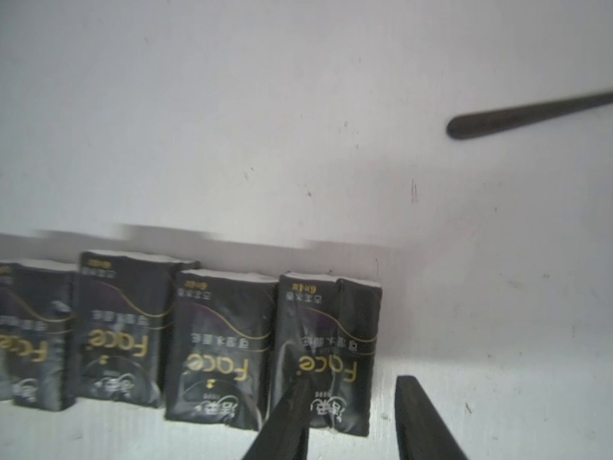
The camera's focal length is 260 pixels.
Please tell me the depth of pixel 108,404 as seen from the camera. Tell me briefly.
Answer:
Relative to the camera, pixel 108,404 sits at a depth of 145 mm.
How far is the end packet located at 331,350 from pixel 516,75? Tell me briefly.
Answer:
The distance from the end packet located at 331,350 to pixel 516,75 is 147 mm.
How much is the distance from pixel 110,337 to pixel 536,277? Tell me briefly.
Answer:
Pixel 536,277 lies at a distance from pixel 110,337 of about 198 mm.
So how far away from us is the end packet located at 331,350 in this picture? Tell me briefly.
Answer:
The end packet located at 331,350 is at a depth of 104 mm.
Please verify whether the lens is less than 56 mm from pixel 323,136.
Answer:
No.
Judge whether pixel 279,104 lies more than 75 mm away from the camera.
Answer:
Yes.
nearer the camera? pixel 536,277 or pixel 87,157
Tell me briefly.
Answer:
Pixel 536,277 and pixel 87,157 differ in depth, and the closer of them is pixel 536,277.
how far pixel 279,104 from pixel 87,157
Tell me briefly.
Answer:
Straight-line distance, pixel 279,104 to pixel 87,157: 104 mm.
